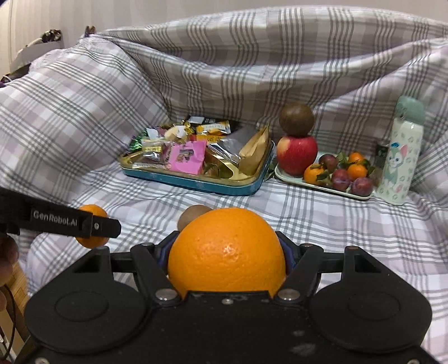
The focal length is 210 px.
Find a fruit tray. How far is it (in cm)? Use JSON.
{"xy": [280, 173], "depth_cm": 37.3}
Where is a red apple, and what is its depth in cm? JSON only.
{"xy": [296, 153], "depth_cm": 34.2}
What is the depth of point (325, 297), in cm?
5.1
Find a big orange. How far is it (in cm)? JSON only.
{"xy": [227, 251], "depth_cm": 8.6}
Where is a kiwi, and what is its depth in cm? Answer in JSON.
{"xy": [296, 120], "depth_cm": 32.7}
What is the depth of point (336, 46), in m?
0.31
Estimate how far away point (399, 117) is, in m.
0.25
